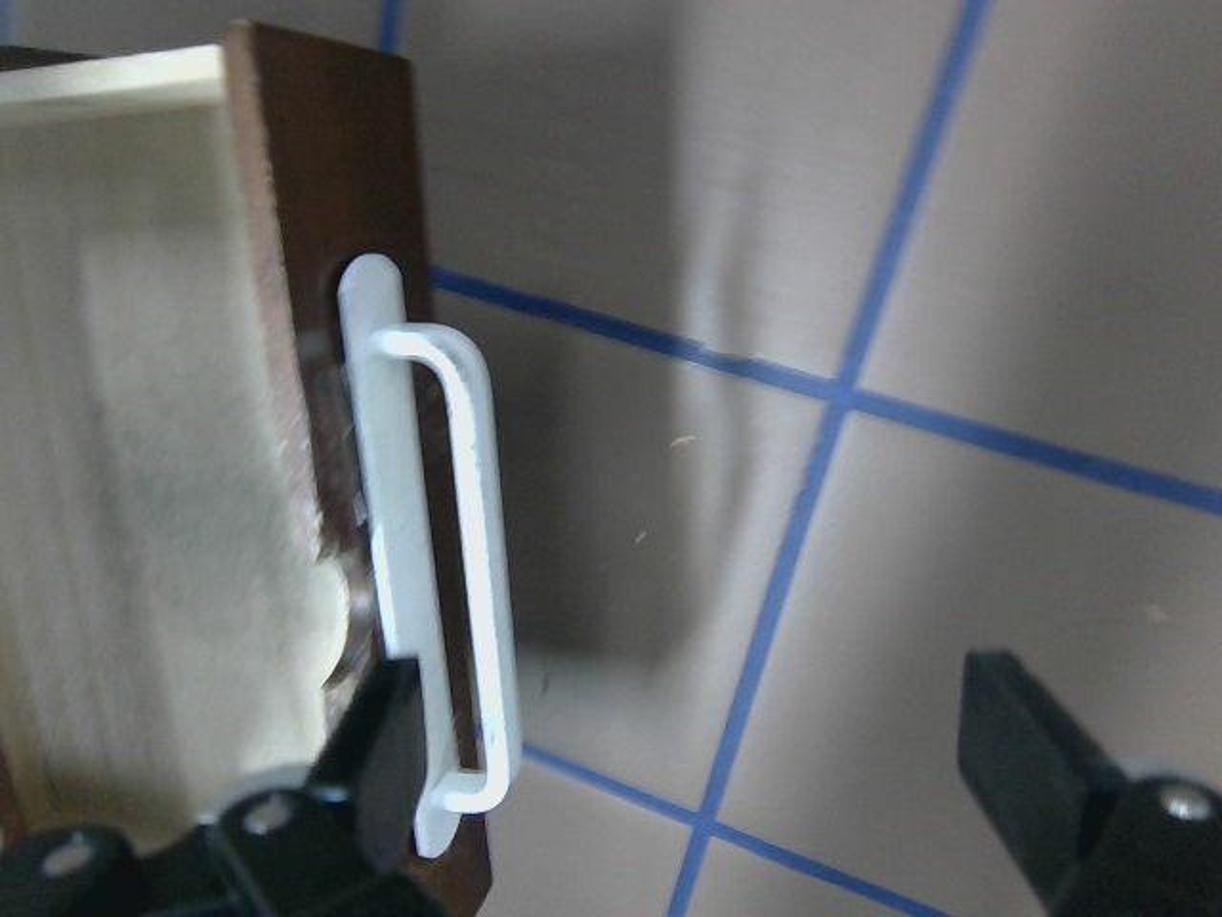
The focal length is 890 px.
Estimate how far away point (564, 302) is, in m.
0.40
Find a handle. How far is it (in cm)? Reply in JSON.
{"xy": [379, 342], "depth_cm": 25.7}
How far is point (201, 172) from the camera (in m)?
0.30
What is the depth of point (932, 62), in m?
0.32
